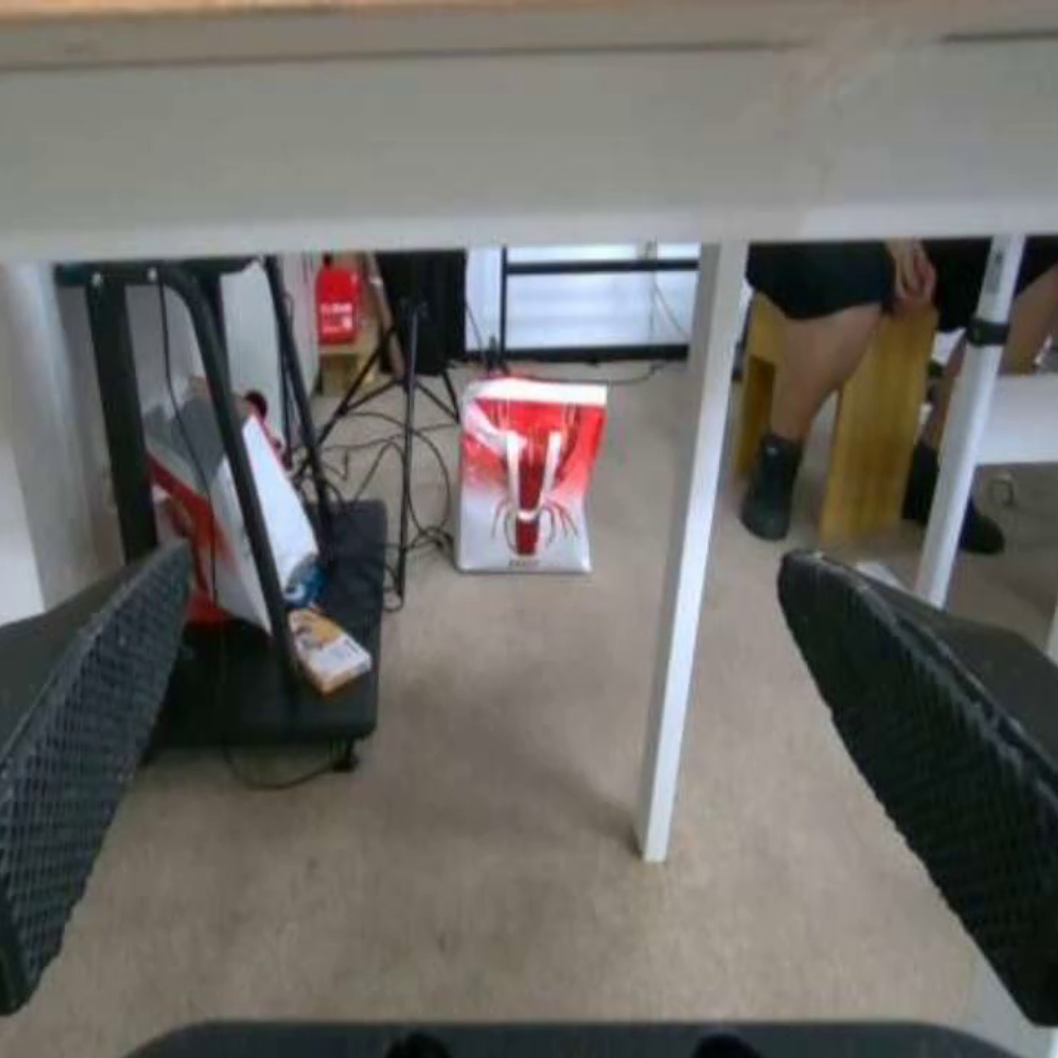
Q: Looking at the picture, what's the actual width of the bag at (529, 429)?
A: about 274mm
